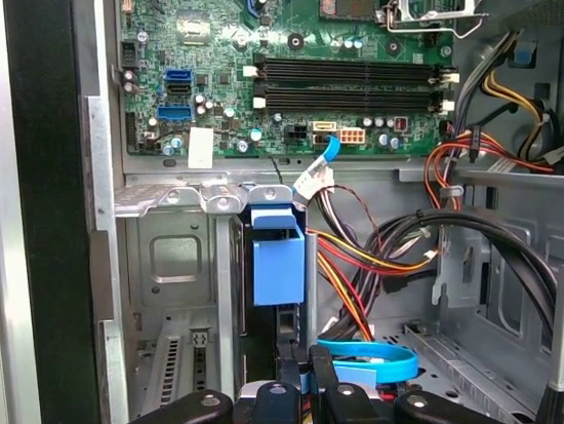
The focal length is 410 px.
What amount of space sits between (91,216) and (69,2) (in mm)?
66

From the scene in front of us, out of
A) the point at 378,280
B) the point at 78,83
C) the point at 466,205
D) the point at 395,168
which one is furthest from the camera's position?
the point at 395,168

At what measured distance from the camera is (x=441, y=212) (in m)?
0.276

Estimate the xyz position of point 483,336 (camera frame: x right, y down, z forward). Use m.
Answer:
(0.146, 0.090, 0.294)

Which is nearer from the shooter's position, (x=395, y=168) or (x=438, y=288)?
(x=438, y=288)

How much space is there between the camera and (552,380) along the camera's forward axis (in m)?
0.195

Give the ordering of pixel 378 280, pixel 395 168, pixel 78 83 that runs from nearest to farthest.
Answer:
pixel 78 83, pixel 378 280, pixel 395 168

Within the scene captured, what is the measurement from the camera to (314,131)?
0.293 m

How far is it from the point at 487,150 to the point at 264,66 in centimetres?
16.7

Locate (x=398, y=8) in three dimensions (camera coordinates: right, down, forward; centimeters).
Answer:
(8.4, -14.7, 29.1)

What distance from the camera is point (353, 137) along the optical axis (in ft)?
0.972

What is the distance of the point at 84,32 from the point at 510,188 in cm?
25.2

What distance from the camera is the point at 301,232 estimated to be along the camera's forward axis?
6.80 inches

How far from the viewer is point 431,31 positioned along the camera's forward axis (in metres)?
0.297

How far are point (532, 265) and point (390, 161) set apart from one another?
0.127m

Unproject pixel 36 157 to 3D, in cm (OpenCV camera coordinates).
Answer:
(-7.6, -1.7, 12.4)

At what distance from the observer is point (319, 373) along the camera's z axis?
0.428ft

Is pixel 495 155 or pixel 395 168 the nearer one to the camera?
pixel 495 155

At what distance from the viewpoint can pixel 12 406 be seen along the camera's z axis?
30.0 cm

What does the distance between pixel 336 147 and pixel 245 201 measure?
118 millimetres

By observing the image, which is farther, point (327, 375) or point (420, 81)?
point (420, 81)

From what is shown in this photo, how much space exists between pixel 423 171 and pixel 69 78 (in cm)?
26.6

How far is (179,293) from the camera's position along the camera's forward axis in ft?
1.019
